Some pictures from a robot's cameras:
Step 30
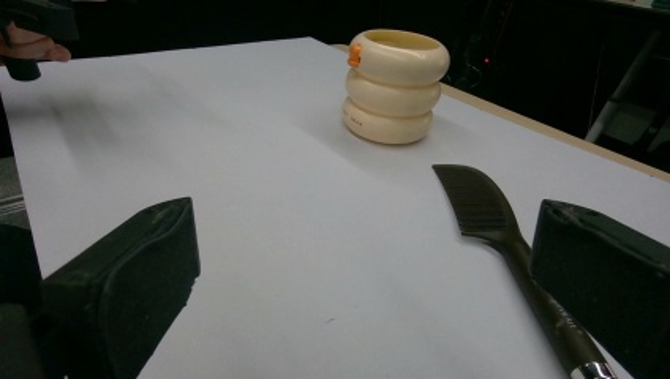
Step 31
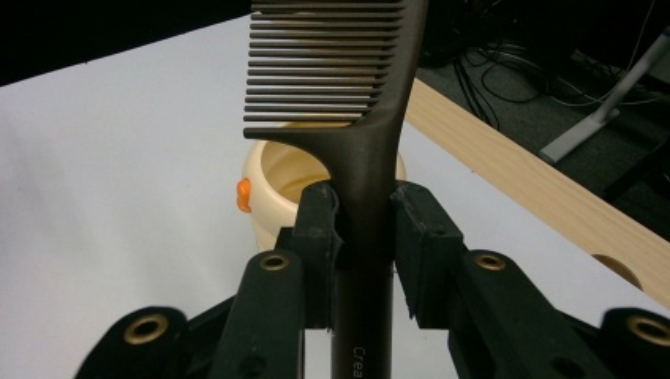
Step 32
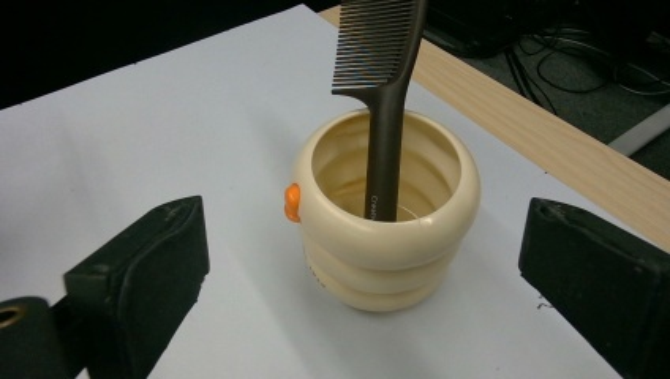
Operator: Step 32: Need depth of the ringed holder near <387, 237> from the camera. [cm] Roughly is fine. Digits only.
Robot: 16
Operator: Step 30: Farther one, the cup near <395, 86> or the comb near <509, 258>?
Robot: cup
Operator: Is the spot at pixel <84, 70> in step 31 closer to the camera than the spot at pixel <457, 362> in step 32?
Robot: No.
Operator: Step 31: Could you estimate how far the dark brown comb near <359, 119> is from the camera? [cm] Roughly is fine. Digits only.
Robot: 9
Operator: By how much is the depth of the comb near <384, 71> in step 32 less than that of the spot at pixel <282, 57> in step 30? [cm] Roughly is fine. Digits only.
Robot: 39
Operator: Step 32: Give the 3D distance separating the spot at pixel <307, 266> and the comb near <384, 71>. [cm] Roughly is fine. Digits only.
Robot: 14
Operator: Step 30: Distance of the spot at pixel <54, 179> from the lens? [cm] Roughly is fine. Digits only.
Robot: 27
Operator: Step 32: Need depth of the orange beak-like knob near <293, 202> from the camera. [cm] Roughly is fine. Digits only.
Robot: 18
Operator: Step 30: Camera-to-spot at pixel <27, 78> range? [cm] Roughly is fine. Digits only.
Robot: 35
